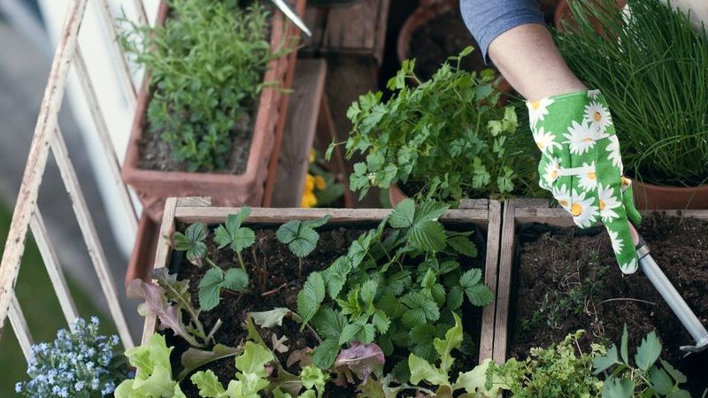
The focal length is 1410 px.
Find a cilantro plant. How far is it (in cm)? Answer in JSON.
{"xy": [441, 137], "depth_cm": 170.5}
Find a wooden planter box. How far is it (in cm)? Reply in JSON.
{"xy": [339, 218], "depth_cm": 169.1}
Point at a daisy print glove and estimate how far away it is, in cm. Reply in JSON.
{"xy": [585, 166], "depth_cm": 146.9}
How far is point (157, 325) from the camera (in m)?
1.628
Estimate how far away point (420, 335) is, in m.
1.547
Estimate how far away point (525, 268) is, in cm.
162.5
